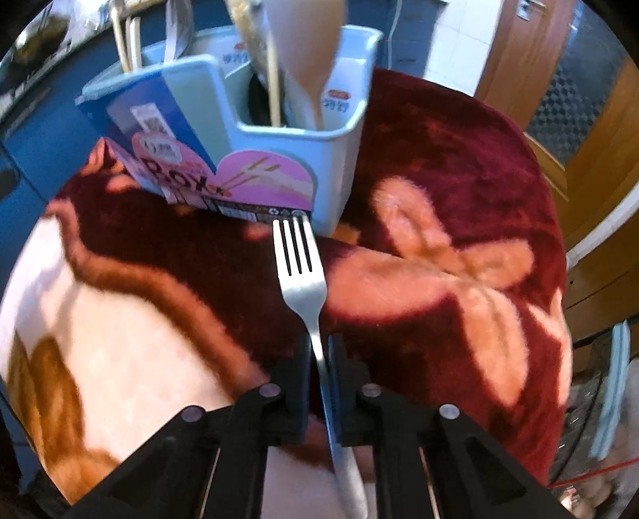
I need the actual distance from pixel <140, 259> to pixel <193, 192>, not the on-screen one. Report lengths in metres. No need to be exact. approx. 0.06 m
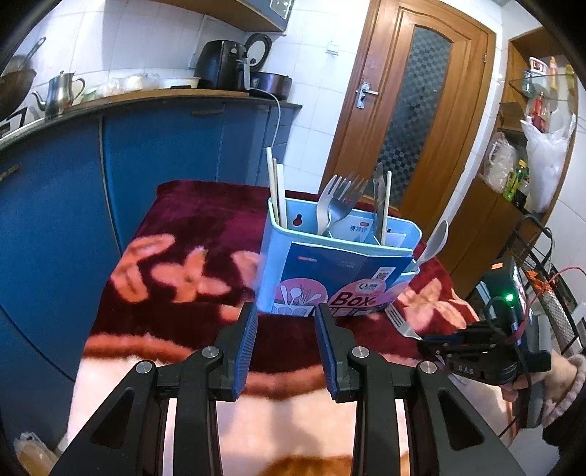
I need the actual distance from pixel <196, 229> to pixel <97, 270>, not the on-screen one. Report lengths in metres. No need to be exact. approx. 0.38 m
